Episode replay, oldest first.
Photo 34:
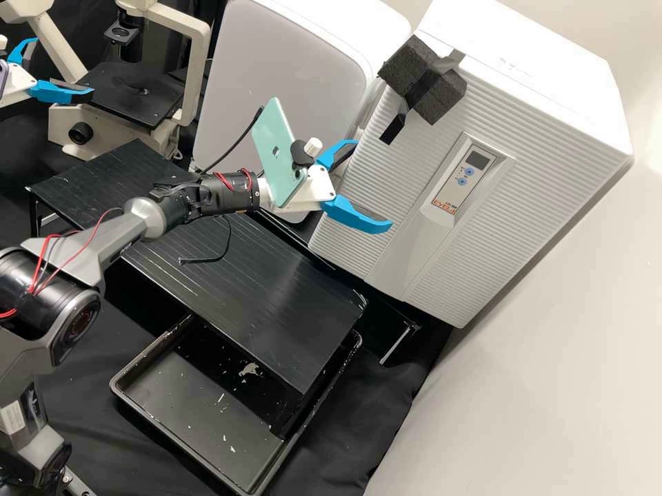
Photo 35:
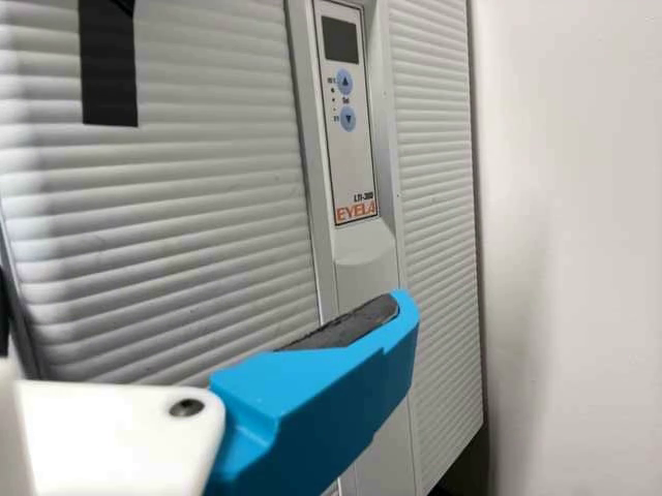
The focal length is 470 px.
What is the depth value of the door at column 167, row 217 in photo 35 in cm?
It's about 9.3 centimetres away.
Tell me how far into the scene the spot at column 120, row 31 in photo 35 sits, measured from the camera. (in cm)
Roughly 8.5 centimetres.
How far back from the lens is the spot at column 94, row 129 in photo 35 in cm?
It's 8.4 centimetres away.
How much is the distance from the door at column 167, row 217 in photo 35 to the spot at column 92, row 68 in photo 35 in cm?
Around 2.9 centimetres, point to point.
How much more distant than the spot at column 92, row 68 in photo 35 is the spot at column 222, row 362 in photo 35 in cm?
Just about 2.1 centimetres.
